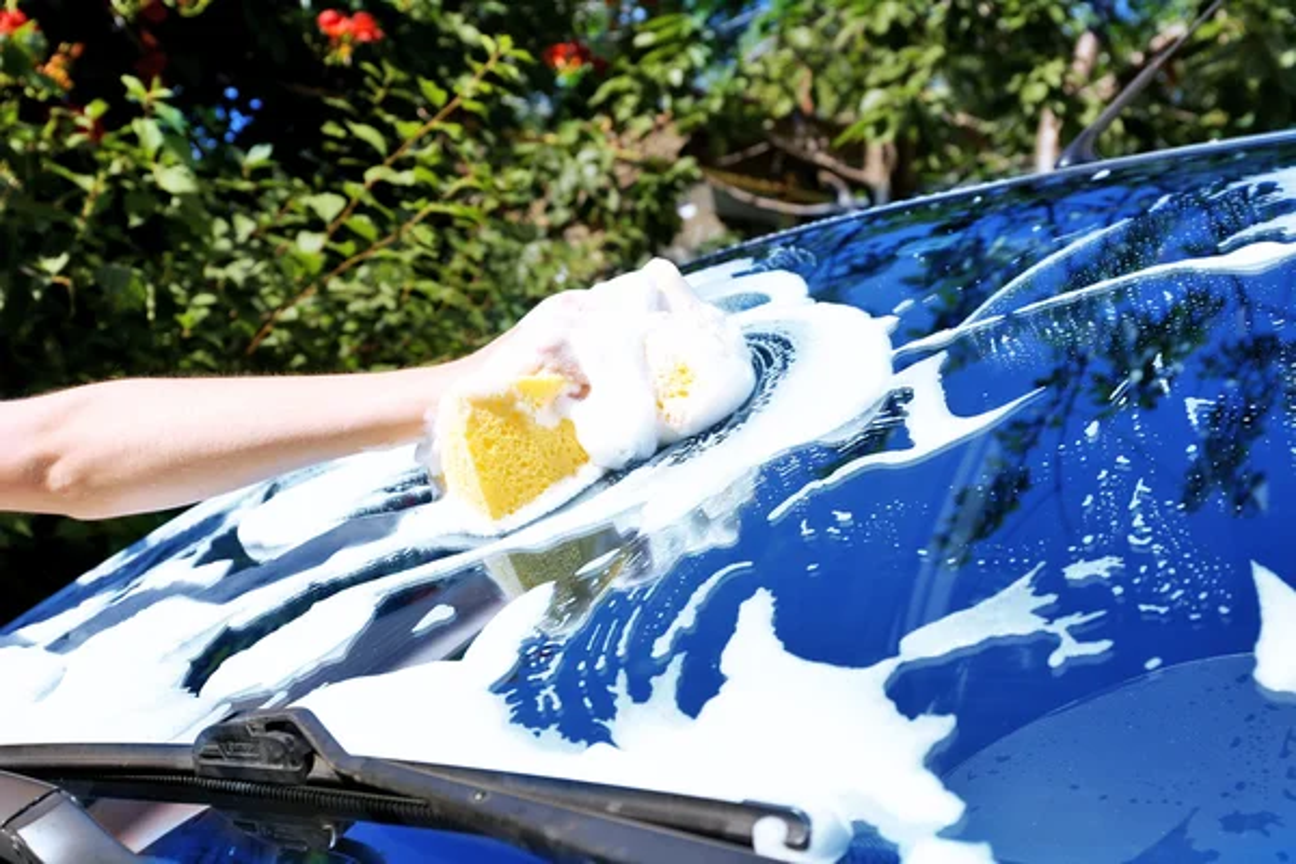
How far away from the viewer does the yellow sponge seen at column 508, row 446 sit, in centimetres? 127.8 cm
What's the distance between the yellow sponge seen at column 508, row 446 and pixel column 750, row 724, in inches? 12.5 in
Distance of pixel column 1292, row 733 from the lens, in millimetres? 965 mm
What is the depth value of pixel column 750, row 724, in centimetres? 100.8 cm
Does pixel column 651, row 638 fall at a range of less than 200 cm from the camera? yes
